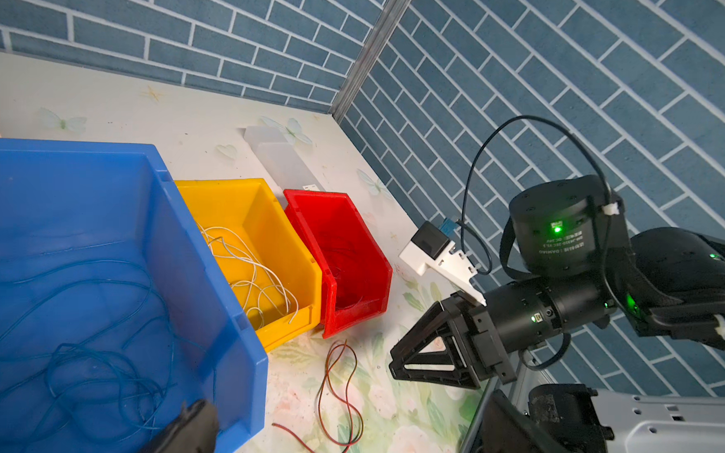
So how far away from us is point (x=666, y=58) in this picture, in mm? Estimated at 467 mm.
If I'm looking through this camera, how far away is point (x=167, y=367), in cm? It's about 23.2 cm away.
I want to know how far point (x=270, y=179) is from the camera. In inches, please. Around 18.7 in.
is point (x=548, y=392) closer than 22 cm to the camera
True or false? false
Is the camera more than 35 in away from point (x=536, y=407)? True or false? false
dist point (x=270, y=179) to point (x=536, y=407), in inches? I get 19.7 in.
